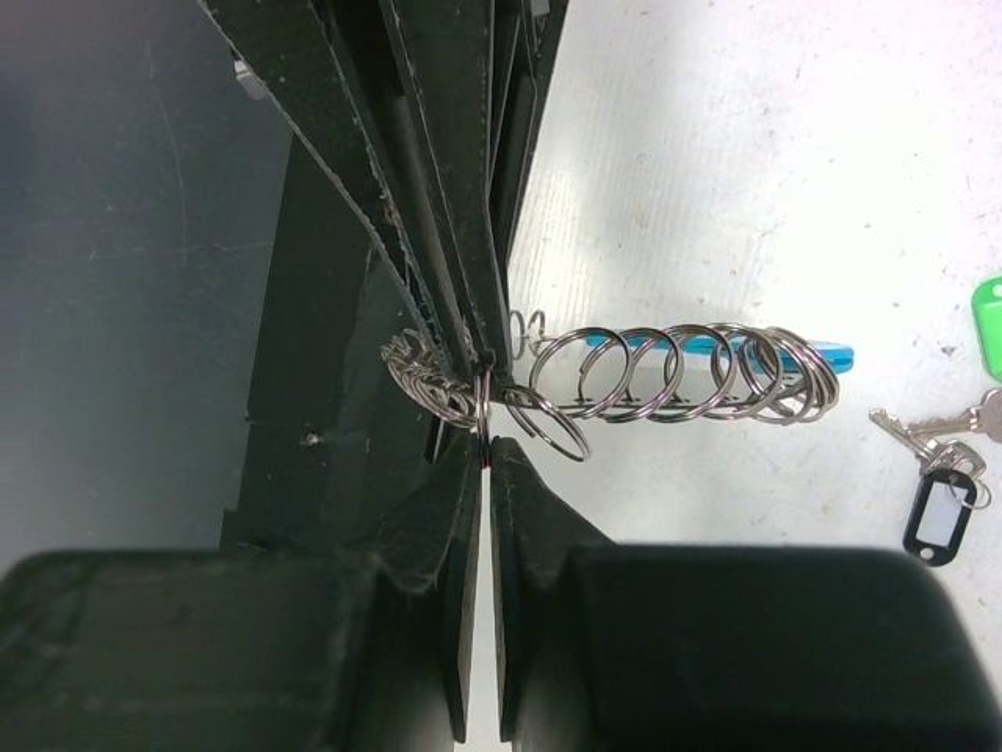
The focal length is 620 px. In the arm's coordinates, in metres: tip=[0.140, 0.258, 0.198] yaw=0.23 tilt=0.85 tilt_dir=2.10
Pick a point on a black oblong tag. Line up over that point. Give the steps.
Black oblong tag: at (937, 549)
Where the gripper would land: (602, 385)
Offset right in the image ≈ 0.162 m
Offset up in the image ≈ -0.072 m
Image right, in the arm's axes = (cos(yaw), sin(yaw)) = (cos(0.23), sin(0.23)) = (0.974, 0.228)
Image up, in the arm's axes = (-sin(yaw), cos(yaw)) = (-0.228, 0.974)
Move = offset right × image right + offset up × image up = 0.162 × (0.974, 0.228) + (-0.072) × (-0.228, 0.974) = (0.174, -0.033) m
Target = tip + move = (0.140, 0.258) + (0.174, -0.033) = (0.314, 0.225) m
Distance to move = √(0.174² + (-0.033)²) = 0.177 m
Lined up already (within 0.02 m)? 0.177 ≥ 0.02, so no
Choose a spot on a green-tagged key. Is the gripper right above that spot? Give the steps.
Green-tagged key: at (987, 301)
Where the gripper would land: (602, 385)
Offset right in the image ≈ 0.175 m
Offset up in the image ≈ 0.045 m
Image right, in the arm's axes = (cos(yaw), sin(yaw)) = (cos(0.23), sin(0.23)) = (0.974, 0.228)
Image up, in the arm's axes = (-sin(yaw), cos(yaw)) = (-0.228, 0.974)
Move = offset right × image right + offset up × image up = 0.175 × (0.974, 0.228) + 0.045 × (-0.228, 0.974) = (0.160, 0.084) m
Target = tip + move = (0.140, 0.258) + (0.160, 0.084) = (0.300, 0.342) m
Distance to move = √(0.160² + 0.084²) = 0.181 m
Lined up (within 0.02 m)? 0.181 ≥ 0.02, so no
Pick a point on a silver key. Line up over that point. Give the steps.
Silver key: at (982, 419)
Where the gripper would land: (602, 385)
Offset right in the image ≈ 0.176 m
Offset up in the image ≈ -0.009 m
Image right, in the arm's axes = (cos(yaw), sin(yaw)) = (cos(0.23), sin(0.23)) = (0.974, 0.228)
Image up, in the arm's axes = (-sin(yaw), cos(yaw)) = (-0.228, 0.974)
Move = offset right × image right + offset up × image up = 0.176 × (0.974, 0.228) + (-0.009) × (-0.228, 0.974) = (0.173, 0.031) m
Target = tip + move = (0.140, 0.258) + (0.173, 0.031) = (0.313, 0.289) m
Distance to move = √(0.173² + 0.031²) = 0.176 m
Lined up already (within 0.02 m)? 0.176 ≥ 0.02, so no
